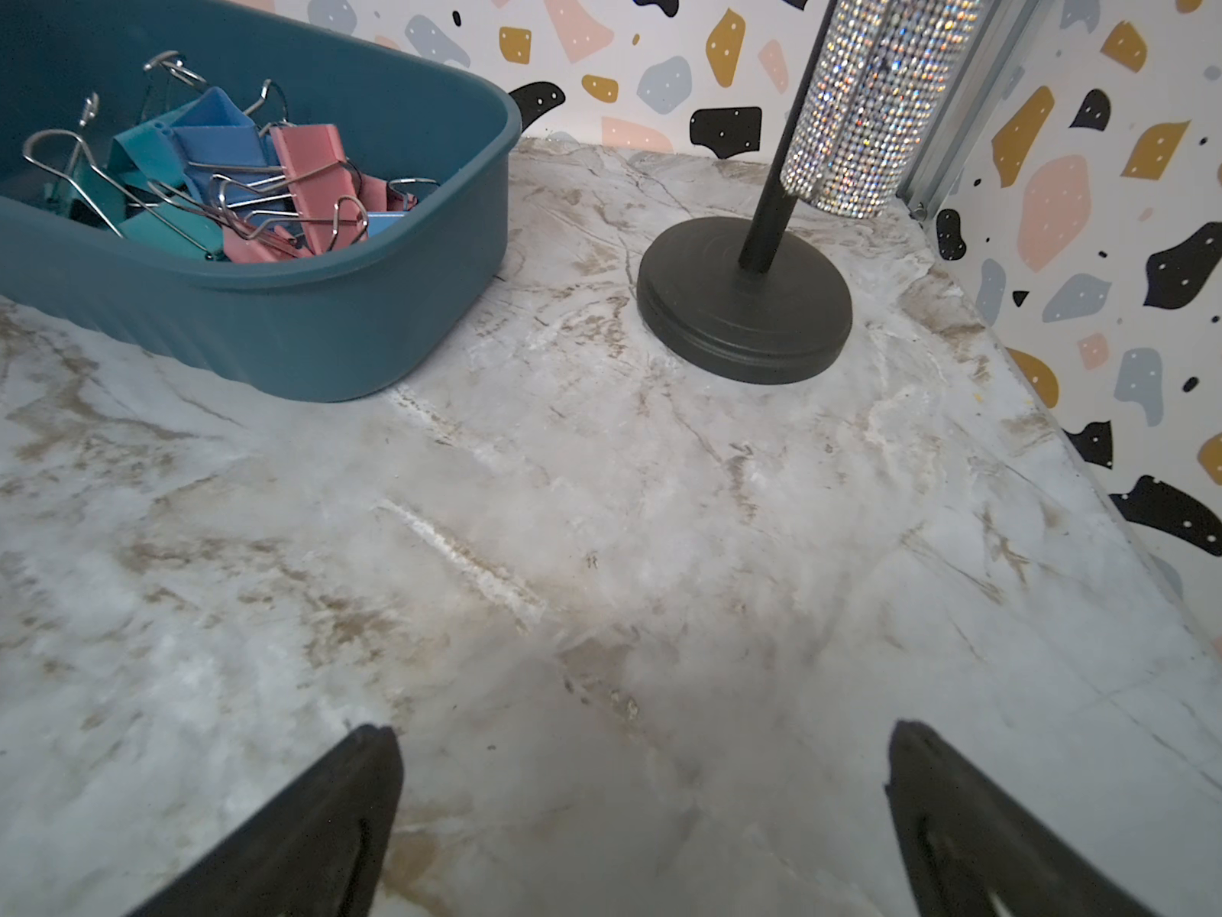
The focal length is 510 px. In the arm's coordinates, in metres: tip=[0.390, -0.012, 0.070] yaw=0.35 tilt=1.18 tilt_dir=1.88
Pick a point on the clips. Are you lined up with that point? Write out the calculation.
Clips: pixel (240, 181)
Where the gripper would land if it went straight down: (621, 804)
Error right in the picture ≈ -0.182 m
Error up in the picture ≈ 0.209 m
Picture right, in the arm's axes = (cos(yaw), sin(yaw)) = (cos(0.35), sin(0.35)) = (0.939, 0.343)
Picture up, in the arm's axes = (-sin(yaw), cos(yaw)) = (-0.343, 0.939)
Move = error right × picture right + error up × picture up = -0.182 × (0.939, 0.343) + 0.209 × (-0.343, 0.939) = (-0.243, 0.134) m
Target = tip + move = (0.390, -0.012) + (-0.243, 0.134) = (0.147, 0.122) m
Length of the move = √((-0.243)² + 0.134²) = 0.277 m
Lined up (within 0.02 m)? 0.277 ≥ 0.02, so no
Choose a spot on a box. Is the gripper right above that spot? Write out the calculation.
Box: pixel (278, 319)
Where the gripper would land if it went straight down: (621, 804)
Error right in the picture ≈ -0.116 m
Error up in the picture ≈ 0.108 m
Picture right, in the arm's axes = (cos(yaw), sin(yaw)) = (cos(0.35), sin(0.35)) = (0.939, 0.343)
Picture up, in the arm's axes = (-sin(yaw), cos(yaw)) = (-0.343, 0.939)
Move = error right × picture right + error up × picture up = -0.116 × (0.939, 0.343) + 0.108 × (-0.343, 0.939) = (-0.146, 0.062) m
Target = tip + move = (0.390, -0.012) + (-0.146, 0.062) = (0.244, 0.050) m
Length of the move = √((-0.146)² + 0.062²) = 0.159 m
Lined up (within 0.02 m)? 0.159 ≥ 0.02, so no
